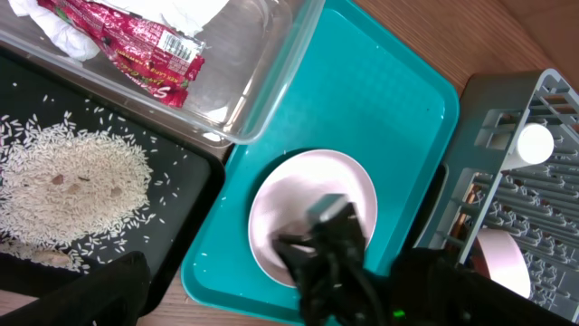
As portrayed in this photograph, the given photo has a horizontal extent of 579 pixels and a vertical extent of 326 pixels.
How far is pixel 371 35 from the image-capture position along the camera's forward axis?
0.394 m

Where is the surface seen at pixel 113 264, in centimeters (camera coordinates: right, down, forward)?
(-4.8, 2.7, 7.9)

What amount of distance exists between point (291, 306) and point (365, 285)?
0.176 m

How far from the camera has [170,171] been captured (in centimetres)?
32.6

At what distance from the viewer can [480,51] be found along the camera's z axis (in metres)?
0.488

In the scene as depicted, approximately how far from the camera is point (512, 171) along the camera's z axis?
529mm

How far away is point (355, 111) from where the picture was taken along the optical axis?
405mm

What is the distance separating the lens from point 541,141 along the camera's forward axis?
40.3cm

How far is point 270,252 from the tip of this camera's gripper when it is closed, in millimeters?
302

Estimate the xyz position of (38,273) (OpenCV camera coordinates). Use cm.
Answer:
(-25.2, 11.0, 29.0)

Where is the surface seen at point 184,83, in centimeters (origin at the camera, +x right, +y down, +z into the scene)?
(-10.1, -7.5, 27.5)

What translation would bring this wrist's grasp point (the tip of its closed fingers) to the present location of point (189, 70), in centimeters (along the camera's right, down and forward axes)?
(-9.6, -12.3, 18.5)

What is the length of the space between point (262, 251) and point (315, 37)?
27.9 centimetres

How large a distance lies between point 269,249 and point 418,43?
0.368 meters

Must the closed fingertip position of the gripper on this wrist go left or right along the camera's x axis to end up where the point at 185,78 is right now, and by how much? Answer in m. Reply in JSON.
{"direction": "left", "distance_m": 0.099}

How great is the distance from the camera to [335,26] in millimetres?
376

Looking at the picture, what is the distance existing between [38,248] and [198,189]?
16.2cm

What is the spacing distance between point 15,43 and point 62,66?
3.5cm

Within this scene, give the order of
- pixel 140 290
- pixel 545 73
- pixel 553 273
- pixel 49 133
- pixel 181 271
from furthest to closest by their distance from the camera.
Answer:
pixel 553 273
pixel 545 73
pixel 181 271
pixel 49 133
pixel 140 290

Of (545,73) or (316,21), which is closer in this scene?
(316,21)

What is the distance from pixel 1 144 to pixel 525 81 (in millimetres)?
619

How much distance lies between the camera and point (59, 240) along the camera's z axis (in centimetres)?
29.5

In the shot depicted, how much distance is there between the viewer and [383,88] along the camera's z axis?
1.365 ft

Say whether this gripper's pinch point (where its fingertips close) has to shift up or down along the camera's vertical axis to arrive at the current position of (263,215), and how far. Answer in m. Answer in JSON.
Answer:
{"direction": "down", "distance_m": 0.031}

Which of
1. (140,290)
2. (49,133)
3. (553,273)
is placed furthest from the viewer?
(553,273)

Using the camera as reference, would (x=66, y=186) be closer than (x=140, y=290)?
No

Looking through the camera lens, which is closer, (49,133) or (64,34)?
(64,34)
